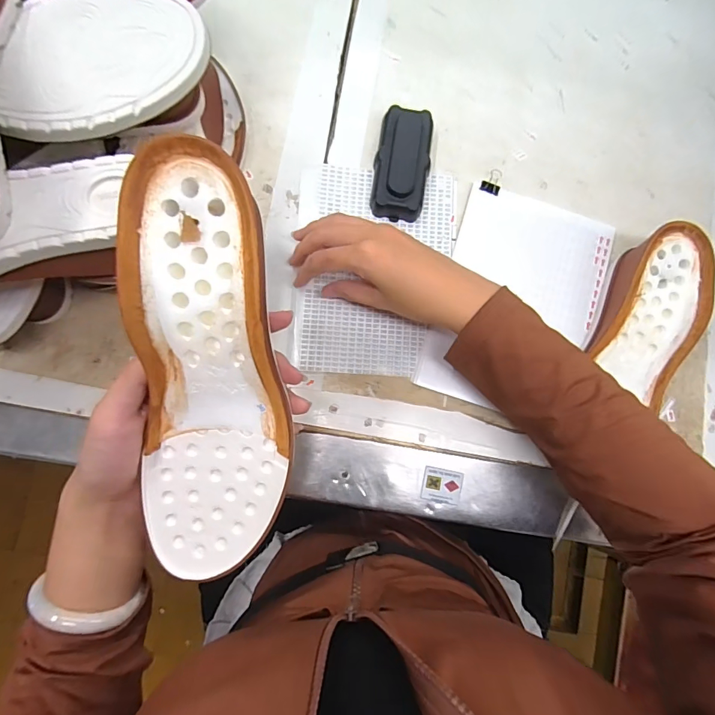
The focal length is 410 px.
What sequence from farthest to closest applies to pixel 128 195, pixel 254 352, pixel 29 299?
pixel 29 299, pixel 254 352, pixel 128 195

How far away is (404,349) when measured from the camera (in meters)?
0.387

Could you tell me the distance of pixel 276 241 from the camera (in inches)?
15.67

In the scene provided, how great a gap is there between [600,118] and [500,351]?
31.6cm

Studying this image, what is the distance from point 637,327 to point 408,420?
0.216 m

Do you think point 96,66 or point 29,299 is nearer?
point 96,66

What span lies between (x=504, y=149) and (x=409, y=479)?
13.52 inches

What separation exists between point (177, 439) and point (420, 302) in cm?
19.6

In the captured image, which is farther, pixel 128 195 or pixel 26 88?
pixel 26 88

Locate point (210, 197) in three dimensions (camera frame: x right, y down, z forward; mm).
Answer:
(-72, -79, 203)

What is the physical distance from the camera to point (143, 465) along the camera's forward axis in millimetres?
262

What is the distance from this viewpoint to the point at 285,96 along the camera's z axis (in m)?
0.415

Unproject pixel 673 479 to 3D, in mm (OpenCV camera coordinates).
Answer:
(208, 80, 272)

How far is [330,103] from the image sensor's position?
0.417m

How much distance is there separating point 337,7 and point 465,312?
362 millimetres

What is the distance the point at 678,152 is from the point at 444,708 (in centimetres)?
54.4

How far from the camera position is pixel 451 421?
0.379 m

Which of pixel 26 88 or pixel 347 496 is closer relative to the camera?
pixel 26 88

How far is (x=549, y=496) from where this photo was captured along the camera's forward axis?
40.2 centimetres

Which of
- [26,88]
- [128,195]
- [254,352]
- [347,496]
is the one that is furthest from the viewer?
[347,496]

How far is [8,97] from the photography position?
0.850 feet

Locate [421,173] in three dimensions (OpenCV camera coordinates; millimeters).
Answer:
(61, -175, 393)

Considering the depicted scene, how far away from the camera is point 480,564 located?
1.368 ft
